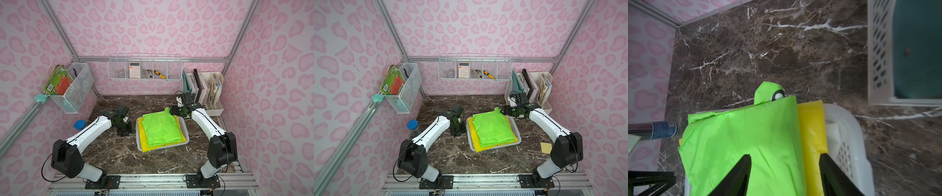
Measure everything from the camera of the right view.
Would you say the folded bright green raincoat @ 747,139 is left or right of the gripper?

Left

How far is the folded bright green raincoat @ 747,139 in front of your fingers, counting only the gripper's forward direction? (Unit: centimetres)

Around 4.4 centimetres

